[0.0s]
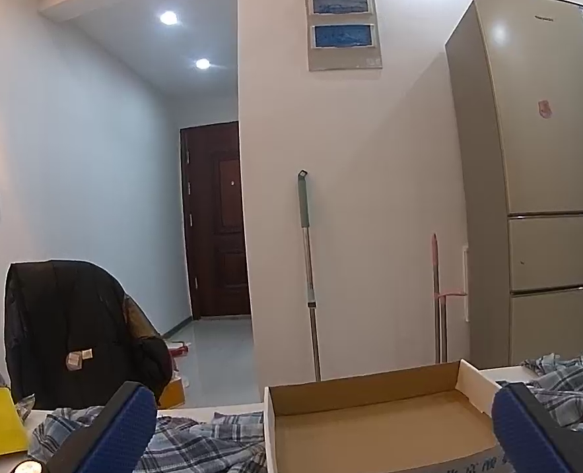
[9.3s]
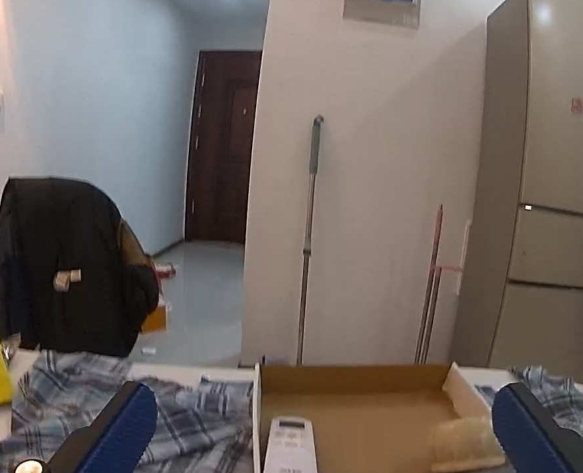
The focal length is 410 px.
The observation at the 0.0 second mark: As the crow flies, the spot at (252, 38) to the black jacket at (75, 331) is 1.43 metres.
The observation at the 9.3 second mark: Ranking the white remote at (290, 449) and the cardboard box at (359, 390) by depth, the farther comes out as the cardboard box.
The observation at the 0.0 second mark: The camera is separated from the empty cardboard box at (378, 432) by 0.37 metres.
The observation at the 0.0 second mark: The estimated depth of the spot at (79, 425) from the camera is 0.40 metres.
